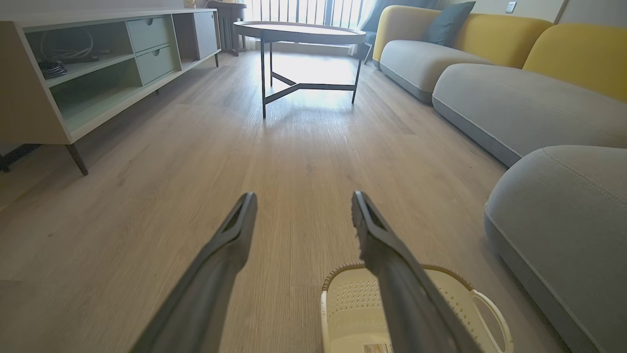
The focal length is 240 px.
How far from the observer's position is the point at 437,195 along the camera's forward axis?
927mm

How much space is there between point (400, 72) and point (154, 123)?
1929 mm

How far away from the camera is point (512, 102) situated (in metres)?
1.035

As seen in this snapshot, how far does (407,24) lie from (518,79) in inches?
66.82

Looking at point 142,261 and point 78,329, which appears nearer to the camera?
point 78,329

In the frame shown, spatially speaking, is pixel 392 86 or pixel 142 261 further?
pixel 392 86

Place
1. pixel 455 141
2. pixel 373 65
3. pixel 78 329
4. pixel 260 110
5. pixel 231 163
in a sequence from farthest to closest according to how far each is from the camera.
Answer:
pixel 373 65 > pixel 260 110 > pixel 455 141 > pixel 231 163 > pixel 78 329

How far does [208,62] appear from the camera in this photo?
8.197 ft

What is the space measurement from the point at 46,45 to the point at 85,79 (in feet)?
0.786

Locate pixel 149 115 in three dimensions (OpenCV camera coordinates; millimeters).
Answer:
(-935, -306, 1369)

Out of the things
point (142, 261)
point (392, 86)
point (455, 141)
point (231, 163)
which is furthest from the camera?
point (392, 86)

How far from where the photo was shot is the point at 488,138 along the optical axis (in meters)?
1.168

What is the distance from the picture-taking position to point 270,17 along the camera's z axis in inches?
122.88

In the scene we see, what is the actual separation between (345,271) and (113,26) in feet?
4.550

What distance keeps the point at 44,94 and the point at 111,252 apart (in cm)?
54.5

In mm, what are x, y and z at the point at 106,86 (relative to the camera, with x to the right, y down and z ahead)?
(-1057, -427, 1199)

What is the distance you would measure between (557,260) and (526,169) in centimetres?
21.1

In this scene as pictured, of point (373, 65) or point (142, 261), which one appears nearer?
point (142, 261)

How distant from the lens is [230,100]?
64.63 inches

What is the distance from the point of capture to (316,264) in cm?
65.4

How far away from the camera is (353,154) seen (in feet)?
3.750

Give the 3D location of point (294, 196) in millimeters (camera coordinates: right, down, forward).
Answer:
(-63, 101, 877)

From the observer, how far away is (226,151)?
1.110 meters
